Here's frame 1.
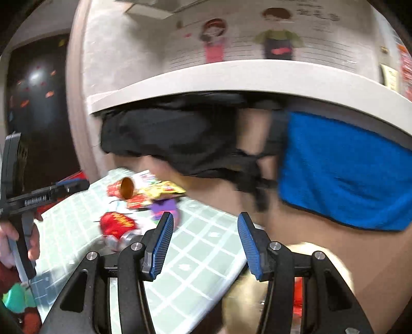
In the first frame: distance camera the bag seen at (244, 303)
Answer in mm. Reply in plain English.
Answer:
Looks like 180 millimeters.
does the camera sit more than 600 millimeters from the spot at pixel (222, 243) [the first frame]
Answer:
No
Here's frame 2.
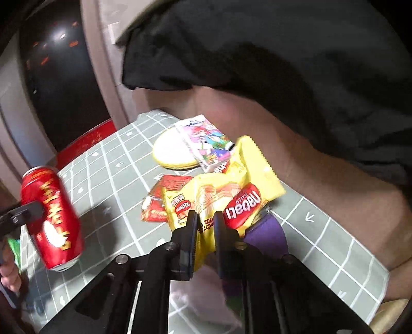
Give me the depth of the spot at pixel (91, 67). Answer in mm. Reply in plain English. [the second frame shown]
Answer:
Depth: 1191 millimeters.
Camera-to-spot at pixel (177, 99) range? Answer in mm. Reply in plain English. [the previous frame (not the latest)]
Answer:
The depth is 312 millimeters.
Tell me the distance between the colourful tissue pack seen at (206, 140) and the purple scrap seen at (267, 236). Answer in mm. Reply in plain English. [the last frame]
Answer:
I get 148 millimeters.
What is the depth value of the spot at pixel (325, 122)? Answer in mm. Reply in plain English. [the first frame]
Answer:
Looks like 177 millimeters.
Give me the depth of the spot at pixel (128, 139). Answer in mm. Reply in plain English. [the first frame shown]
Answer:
Roughly 503 millimeters.
